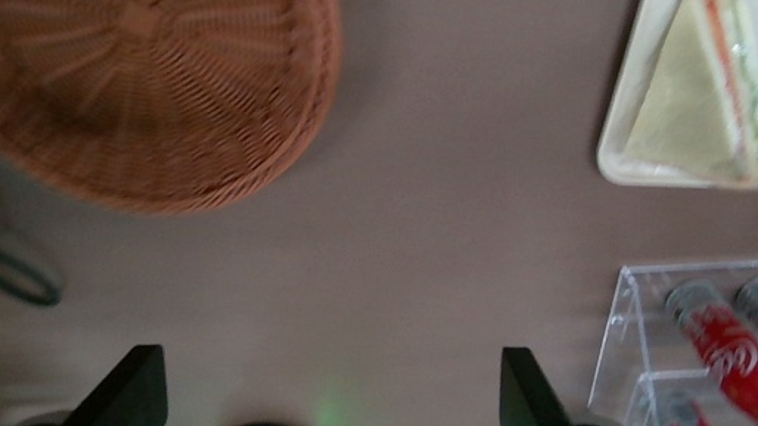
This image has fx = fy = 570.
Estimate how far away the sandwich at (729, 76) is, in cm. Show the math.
Real size ~ 12.8 cm
Endpoints: (695, 176), (750, 19)
Size in pixels = sqrt((750 - 695)**2 + (176 - 19)**2) = 166 px
Distance = focal length * real size / size in pixels = 570 * 12.8 / 166 = 44.0 cm
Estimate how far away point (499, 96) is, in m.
0.48
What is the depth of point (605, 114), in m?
0.49
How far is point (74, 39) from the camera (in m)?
0.43
